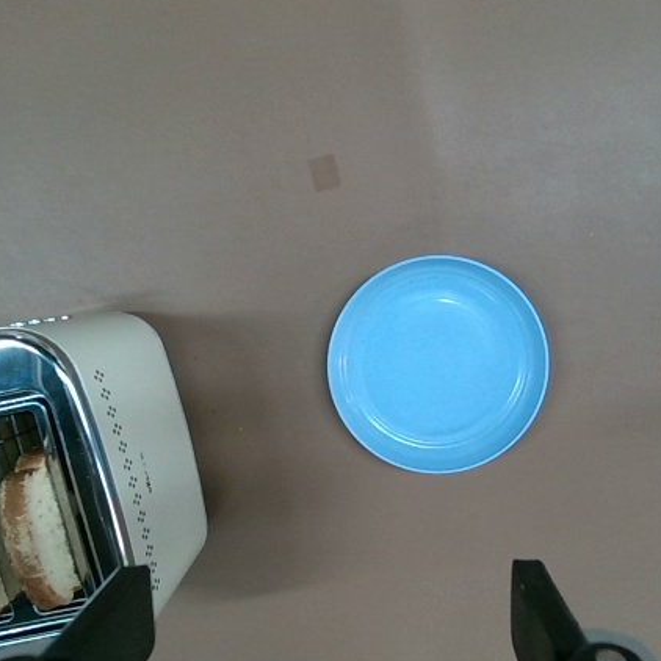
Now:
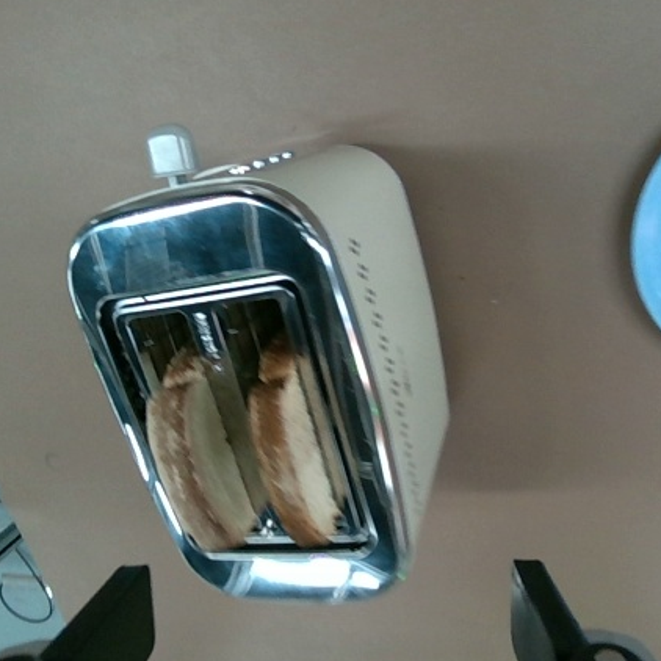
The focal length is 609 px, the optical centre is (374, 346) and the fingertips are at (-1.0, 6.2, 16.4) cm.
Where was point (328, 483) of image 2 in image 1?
[70, 558]
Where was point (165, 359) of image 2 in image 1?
out of view
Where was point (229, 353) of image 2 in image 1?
out of view
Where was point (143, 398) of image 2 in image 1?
out of view
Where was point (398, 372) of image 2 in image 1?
[137, 470]
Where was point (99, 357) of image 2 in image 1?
out of view
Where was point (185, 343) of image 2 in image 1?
out of view
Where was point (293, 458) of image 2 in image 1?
[32, 525]
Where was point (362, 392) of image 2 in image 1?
[98, 479]
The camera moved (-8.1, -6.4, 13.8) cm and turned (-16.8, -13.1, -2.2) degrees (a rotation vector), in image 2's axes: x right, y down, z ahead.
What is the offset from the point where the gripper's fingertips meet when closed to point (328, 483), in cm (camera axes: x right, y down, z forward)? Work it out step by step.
In image 1: (70, 558)
Lens distortion: small
Corrected for the turn = (70, 558) rotated by (16.8, 13.1, 2.2) degrees = (236, 354)
Shift in y = 354 - 483 = -129 px
Pixels from centre = 354 - 346 = 8 px
Depth = (focal length * move down - pixels from centre * move ahead) / shift = (609 * (-6.4) - 8 * 13.8) / (-129) = (-3897.6 - 110.4) / (-129) = -4008 / (-129) = 31.1 cm
Right of the camera = (x - centre x) * depth / focal length = (328 - 374) * 31.1 / 609 = -2.3 cm
Down from the camera = (y - centre y) * depth / focal length = (483 - 346) * 31.1 / 609 = 7.0 cm
From the fingertips = (right, down, depth) - fingertips = (-2.3, 7.0, 31.1) - (-1.0, 6.2, 16.4) = (-1.3, 0.8, 14.7) cm
Would closing now pinch that exact spot? no
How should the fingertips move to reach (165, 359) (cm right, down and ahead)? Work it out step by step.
In image 1: out of view, so can't triangulate
Depth ≈ 32.5 cm
Right of the camera = (x - centre x) * depth / focal length = (165 - 374) * 32.5 / 609 = -11.2 cm
Down from the camera = (y - centre y) * depth / focal length = (359 - 346) * 32.5 / 609 = 0.7 cm
From the fingertips = (right, down, depth) - fingertips = (-11.2, 0.7, 32.5) - (-1.0, 6.2, 16.4) = (-10.2, -5.5, 16.1) cm
Would closing now pinch that exact spot? no
